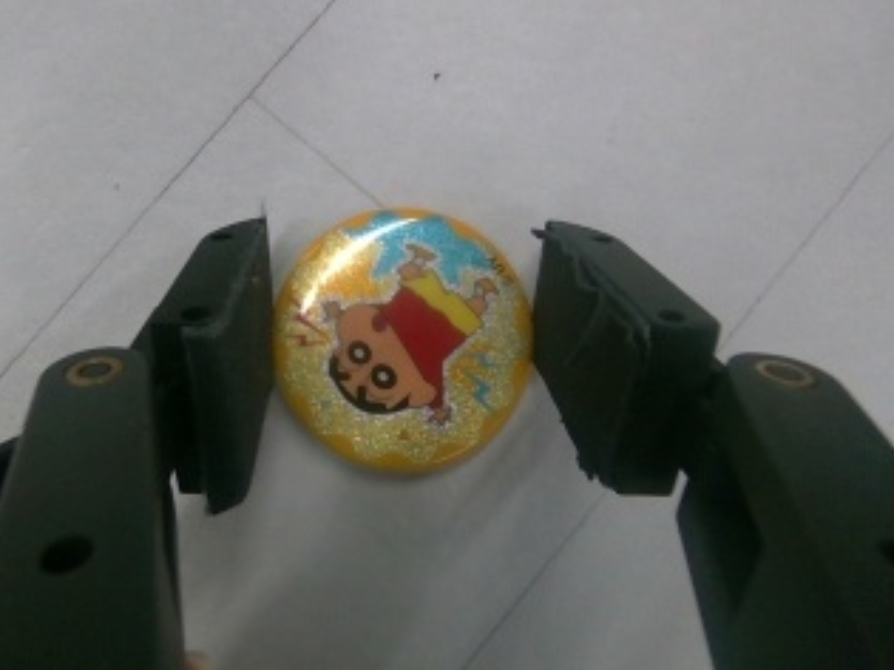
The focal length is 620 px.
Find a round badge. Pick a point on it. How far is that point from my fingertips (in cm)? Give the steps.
Where the fingertips would meet: at (390, 302), depth: about 10.8 cm
Round badge: at (401, 308), depth: about 10.1 cm
Ahead = object depth - fingertip depth = 10.1 - 10.8 = -0.7 cm
Right of the fingertips: about 0.1 cm
Down from the fingertips: about 0.1 cm
Distance = sqrt(ahead^2 + right^2 + down^2) = sqrt((-0.7)^2 + 0.1^2 + 0.1^2) = 0.7 cm
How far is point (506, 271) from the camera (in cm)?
10.3
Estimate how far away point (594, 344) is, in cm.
8.2
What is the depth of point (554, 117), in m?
0.109
